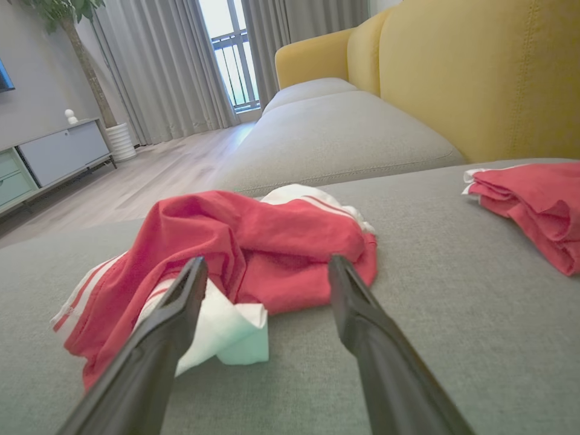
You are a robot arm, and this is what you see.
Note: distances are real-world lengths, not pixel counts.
1. What's the as-the-crow-flies distance from the spot at <274, 36> to the spot at <461, 320>?
365.6 cm.
2. The spot at <357, 148> is it farther from camera than the spot at <188, 212>?
Yes.
3. In this photo, does the spot at <274, 36> lie less than 190 cm from the point the shot was taken from?
No.
4. Camera distance of the spot at <474, 286>?
21.7 cm.
5. Work out whether the spot at <461, 320> or the spot at <307, 396> is the more distant one.
The spot at <461, 320>.
6. what is distance of the spot at <78, 193> to the camera
228.5 cm.
